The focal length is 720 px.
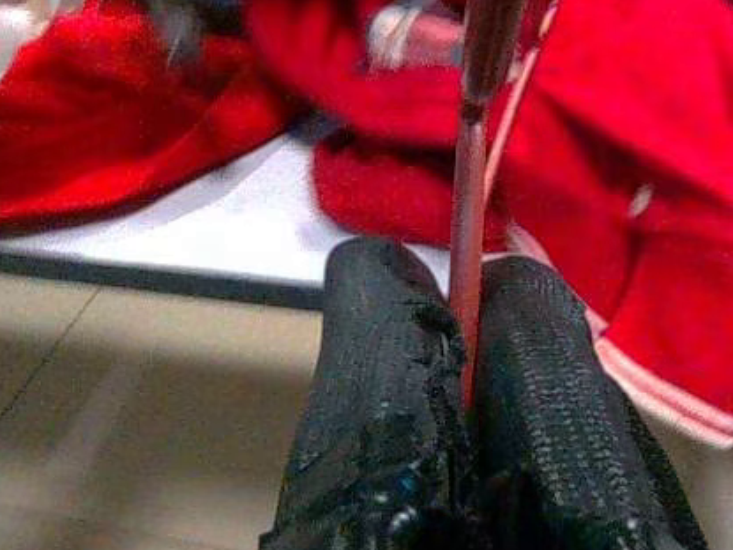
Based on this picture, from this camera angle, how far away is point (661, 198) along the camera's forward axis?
0.241m

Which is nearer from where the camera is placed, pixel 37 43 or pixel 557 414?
pixel 557 414

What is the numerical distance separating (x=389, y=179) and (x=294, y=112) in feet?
0.309

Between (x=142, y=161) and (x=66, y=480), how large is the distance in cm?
77.9

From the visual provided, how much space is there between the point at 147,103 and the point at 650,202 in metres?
0.239

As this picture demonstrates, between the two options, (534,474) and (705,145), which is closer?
(534,474)

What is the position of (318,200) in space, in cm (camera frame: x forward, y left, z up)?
(30.3, 2.0, 3.2)

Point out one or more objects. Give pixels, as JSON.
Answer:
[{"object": "hanger", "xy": [491, 64]}]

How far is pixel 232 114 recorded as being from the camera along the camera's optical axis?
0.341 meters

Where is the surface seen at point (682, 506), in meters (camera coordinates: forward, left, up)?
(0.061, -0.027, -0.019)

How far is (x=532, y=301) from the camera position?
78 mm

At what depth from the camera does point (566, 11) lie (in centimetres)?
26.9

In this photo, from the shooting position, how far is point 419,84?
11.31 inches

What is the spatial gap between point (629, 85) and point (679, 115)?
2.1cm

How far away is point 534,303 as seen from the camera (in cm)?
7.8

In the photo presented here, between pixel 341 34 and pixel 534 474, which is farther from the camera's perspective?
pixel 341 34

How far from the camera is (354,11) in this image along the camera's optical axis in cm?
30.9

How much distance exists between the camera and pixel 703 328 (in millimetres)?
226
